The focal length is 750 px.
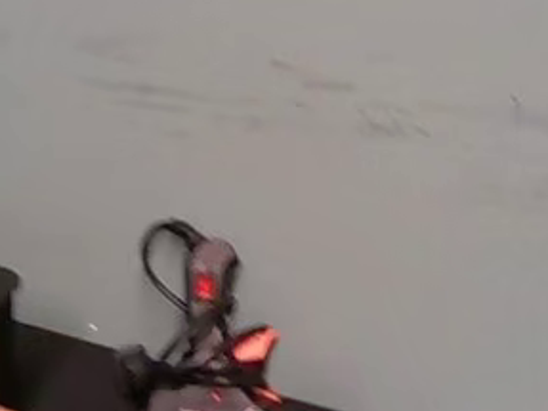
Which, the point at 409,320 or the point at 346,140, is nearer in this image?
the point at 346,140

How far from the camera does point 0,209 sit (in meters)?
0.429

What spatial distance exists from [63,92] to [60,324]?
0.143m

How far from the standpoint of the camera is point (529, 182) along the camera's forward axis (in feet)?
1.116

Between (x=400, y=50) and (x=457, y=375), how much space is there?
0.546 ft

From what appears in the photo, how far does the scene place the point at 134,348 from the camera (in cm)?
39.8

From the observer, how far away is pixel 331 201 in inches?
14.54

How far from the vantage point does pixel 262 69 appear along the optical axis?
357 millimetres

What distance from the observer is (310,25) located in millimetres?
344

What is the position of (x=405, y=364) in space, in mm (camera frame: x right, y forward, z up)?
(69, 390, -83)

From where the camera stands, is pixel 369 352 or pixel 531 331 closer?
pixel 531 331

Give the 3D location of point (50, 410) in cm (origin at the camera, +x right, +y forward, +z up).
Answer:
(-11.8, 38.5, -10.8)

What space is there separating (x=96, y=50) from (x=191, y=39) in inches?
2.04

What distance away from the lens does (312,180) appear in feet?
1.207

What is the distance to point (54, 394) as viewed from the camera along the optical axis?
39.6 centimetres

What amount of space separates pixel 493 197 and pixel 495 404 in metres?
0.113

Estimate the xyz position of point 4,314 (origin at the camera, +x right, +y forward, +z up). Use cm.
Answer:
(-11.6, 31.8, -4.7)

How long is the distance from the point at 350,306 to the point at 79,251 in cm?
15.7

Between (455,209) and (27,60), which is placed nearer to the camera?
(455,209)

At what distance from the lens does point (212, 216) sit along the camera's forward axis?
1.282 ft

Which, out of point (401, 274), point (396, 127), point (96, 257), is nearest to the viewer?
point (396, 127)

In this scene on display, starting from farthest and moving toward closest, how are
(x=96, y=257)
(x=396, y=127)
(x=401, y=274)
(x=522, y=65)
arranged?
(x=96, y=257) > (x=401, y=274) > (x=396, y=127) > (x=522, y=65)

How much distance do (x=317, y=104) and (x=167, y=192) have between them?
94 mm
